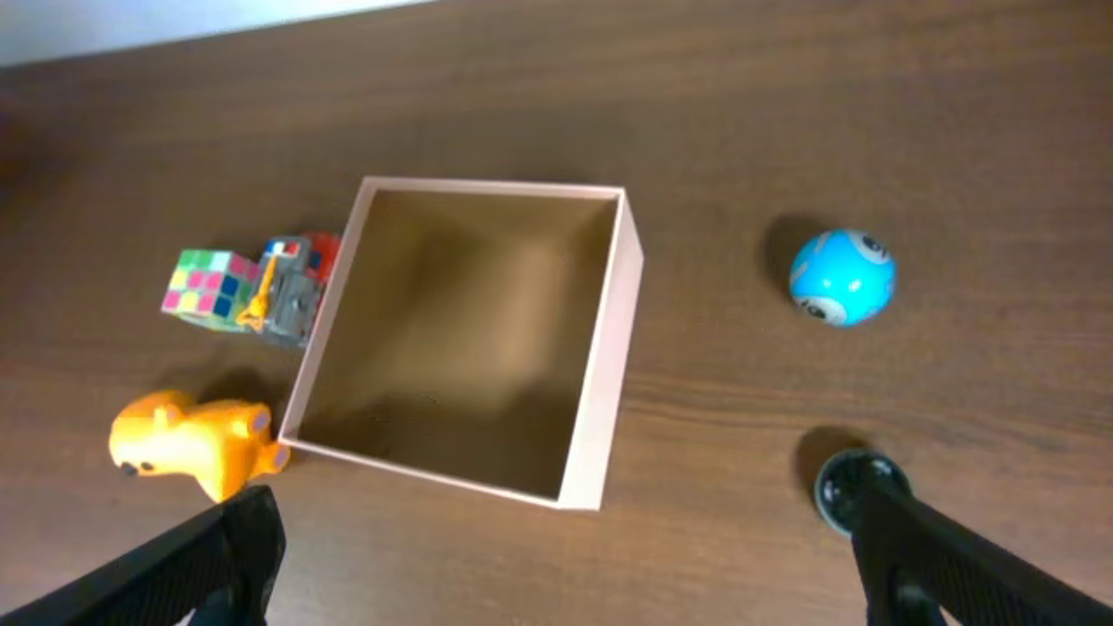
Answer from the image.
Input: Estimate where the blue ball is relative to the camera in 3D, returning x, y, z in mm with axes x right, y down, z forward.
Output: (174, -26, 333)
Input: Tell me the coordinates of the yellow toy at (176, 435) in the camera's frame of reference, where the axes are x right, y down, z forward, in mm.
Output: (-279, 93, 416)
